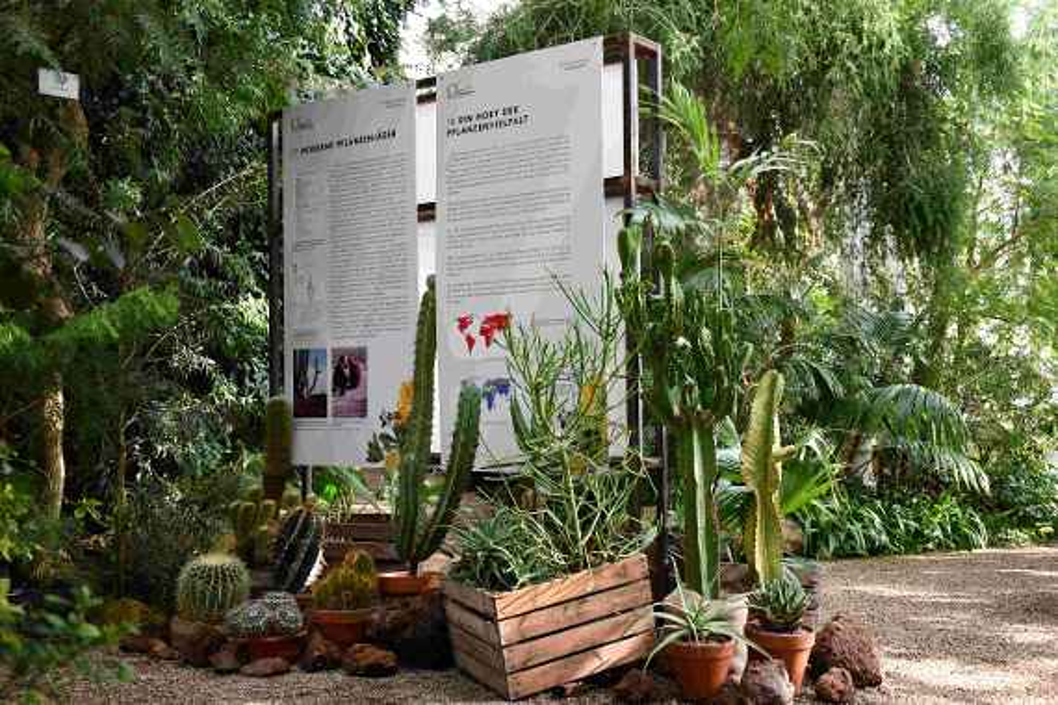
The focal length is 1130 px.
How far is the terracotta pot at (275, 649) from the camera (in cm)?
407.4
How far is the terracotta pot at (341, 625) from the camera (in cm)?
422.7
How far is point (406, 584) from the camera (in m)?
4.61
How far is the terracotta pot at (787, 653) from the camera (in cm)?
368.2
